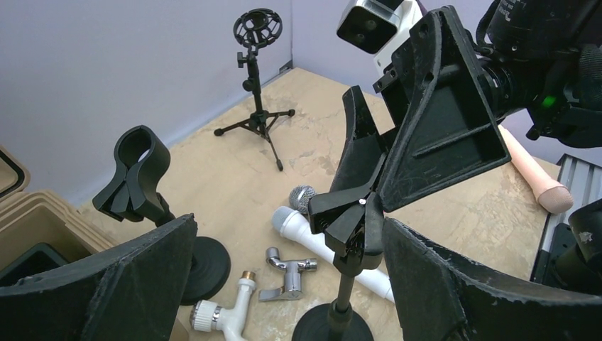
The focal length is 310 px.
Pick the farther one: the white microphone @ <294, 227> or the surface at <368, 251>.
The white microphone @ <294, 227>.
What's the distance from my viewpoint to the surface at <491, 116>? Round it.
0.17 meters.
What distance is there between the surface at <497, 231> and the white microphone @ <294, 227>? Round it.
0.35 meters.
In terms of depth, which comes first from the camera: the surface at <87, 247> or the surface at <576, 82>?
The surface at <576, 82>.
